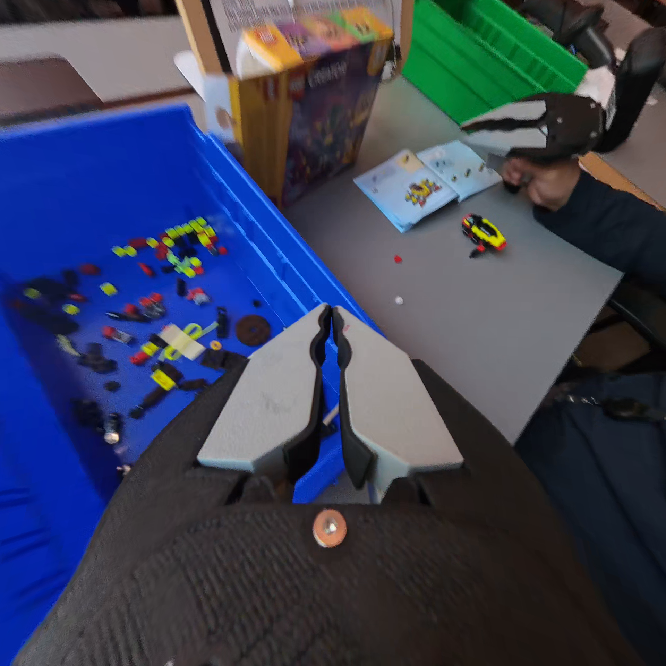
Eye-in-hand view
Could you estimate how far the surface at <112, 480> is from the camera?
About 198 millimetres.
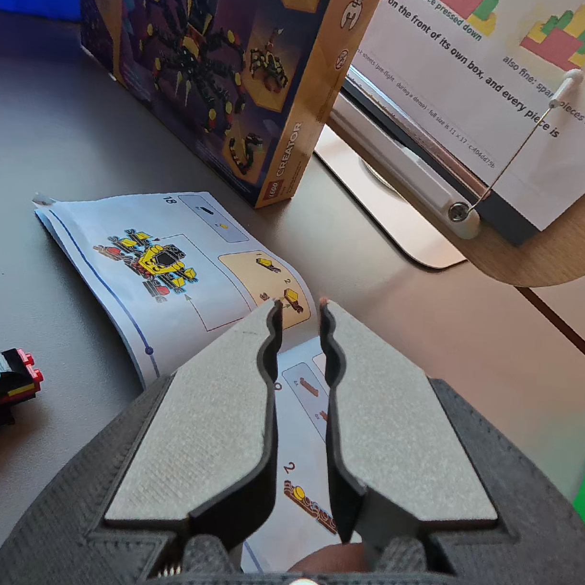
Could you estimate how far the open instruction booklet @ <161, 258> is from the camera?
About 199 millimetres.
